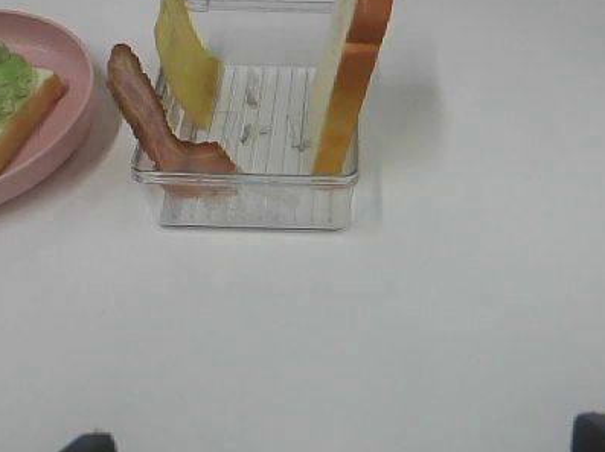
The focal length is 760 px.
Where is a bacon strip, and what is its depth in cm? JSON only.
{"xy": [176, 154], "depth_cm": 45.6}
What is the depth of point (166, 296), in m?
0.441
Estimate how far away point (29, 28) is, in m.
0.568
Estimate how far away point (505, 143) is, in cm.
52.7
